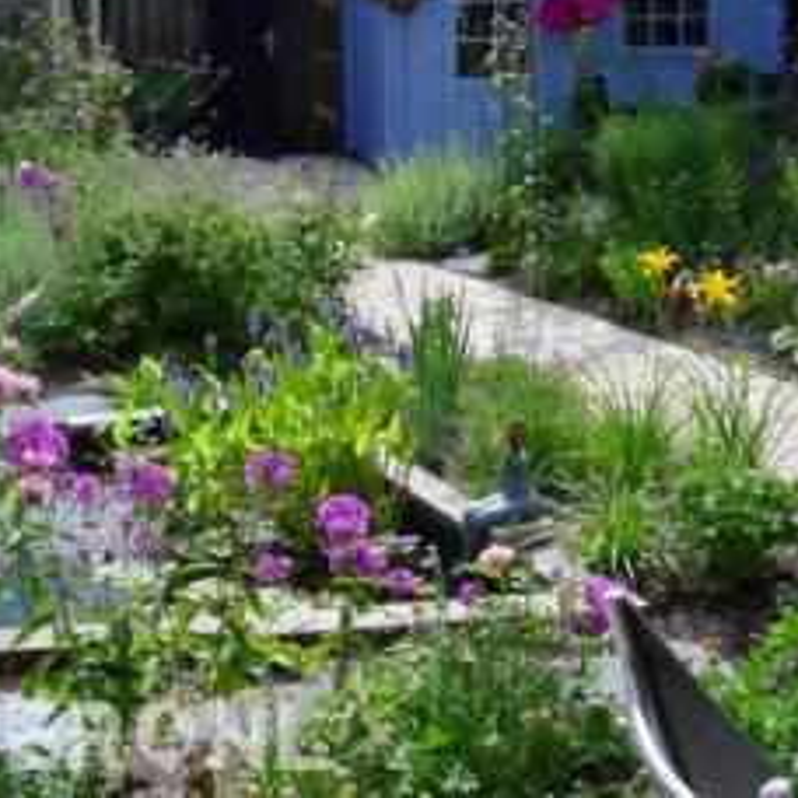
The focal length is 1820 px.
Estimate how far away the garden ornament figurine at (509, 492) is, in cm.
469.9
